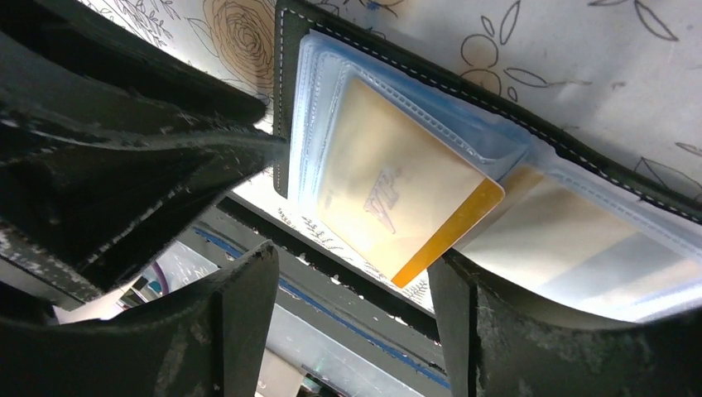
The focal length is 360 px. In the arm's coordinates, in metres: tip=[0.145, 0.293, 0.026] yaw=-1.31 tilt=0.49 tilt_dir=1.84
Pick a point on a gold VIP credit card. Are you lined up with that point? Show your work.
Gold VIP credit card: at (406, 194)
Spot straight below the gripper: (359, 235)
Gap right in the image ≈ 0.017 m
Gap up in the image ≈ 0.036 m
Image right, in the arm's axes = (cos(yaw), sin(yaw)) = (cos(-1.31), sin(-1.31)) = (0.258, -0.966)
Image up, in the arm's axes = (-sin(yaw), cos(yaw)) = (0.966, 0.258)
Move = gap right × image right + gap up × image up = 0.017 × (0.258, -0.966) + 0.036 × (0.966, 0.258) = (0.039, -0.007) m
Goal = tip + move = (0.145, 0.293) + (0.039, -0.007) = (0.184, 0.286) m
Length of the move = √(0.039² + (-0.007)²) = 0.040 m
Lined up (within 0.02 m)? 0.040 ≥ 0.02, so no
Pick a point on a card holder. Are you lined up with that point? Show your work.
Card holder: at (300, 18)
Spot straight below the gripper: (359, 235)
Gap right in the image ≈ -0.026 m
Gap up in the image ≈ 0.080 m
Image right, in the arm's axes = (cos(yaw), sin(yaw)) = (cos(-1.31), sin(-1.31)) = (0.258, -0.966)
Image up, in the arm's axes = (-sin(yaw), cos(yaw)) = (0.966, 0.258)
Move = gap right × image right + gap up × image up = -0.026 × (0.258, -0.966) + 0.080 × (0.966, 0.258) = (0.071, 0.046) m
Goal = tip + move = (0.145, 0.293) + (0.071, 0.046) = (0.216, 0.339) m
Length of the move = √(0.071² + 0.046²) = 0.085 m
Lined up (within 0.02 m)? 0.085 ≥ 0.02, so no
